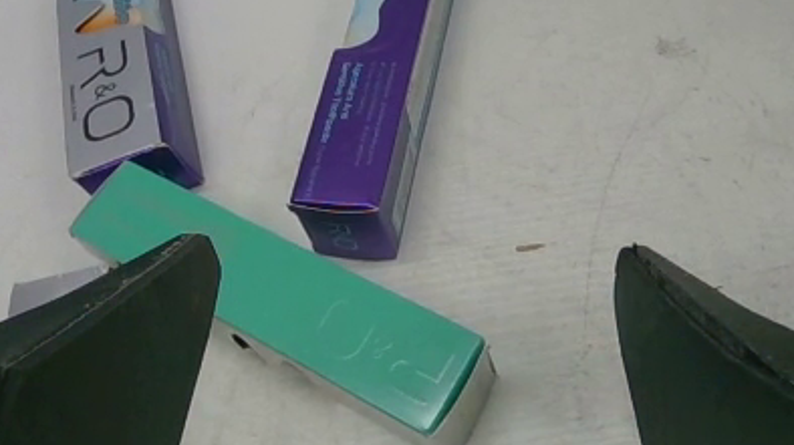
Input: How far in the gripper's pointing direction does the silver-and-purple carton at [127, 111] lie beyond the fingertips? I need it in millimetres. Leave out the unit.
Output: 177
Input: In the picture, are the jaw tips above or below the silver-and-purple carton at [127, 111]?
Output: below
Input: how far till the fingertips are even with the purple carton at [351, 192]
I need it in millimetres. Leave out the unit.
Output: 117
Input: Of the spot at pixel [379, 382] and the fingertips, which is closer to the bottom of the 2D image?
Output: the spot at pixel [379, 382]
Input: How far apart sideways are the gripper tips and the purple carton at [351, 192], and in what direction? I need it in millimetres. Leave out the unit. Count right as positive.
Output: -33
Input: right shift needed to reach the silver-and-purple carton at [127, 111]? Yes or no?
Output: no
